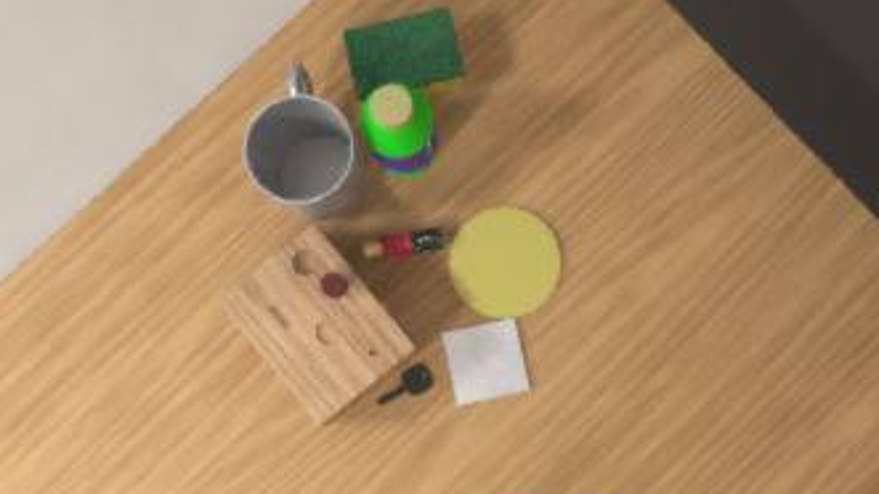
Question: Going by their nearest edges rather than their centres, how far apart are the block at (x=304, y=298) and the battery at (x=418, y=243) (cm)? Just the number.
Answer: 1.1

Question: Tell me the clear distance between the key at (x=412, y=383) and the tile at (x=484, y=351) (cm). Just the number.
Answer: 1.5

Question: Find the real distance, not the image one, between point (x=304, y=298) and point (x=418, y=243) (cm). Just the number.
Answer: 10.6

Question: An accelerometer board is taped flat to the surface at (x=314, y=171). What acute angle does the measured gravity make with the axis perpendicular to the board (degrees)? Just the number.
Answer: 0

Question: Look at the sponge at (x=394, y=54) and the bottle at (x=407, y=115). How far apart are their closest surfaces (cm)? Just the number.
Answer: 0.8

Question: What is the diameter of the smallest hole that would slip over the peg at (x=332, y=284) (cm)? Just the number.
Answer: 1.9

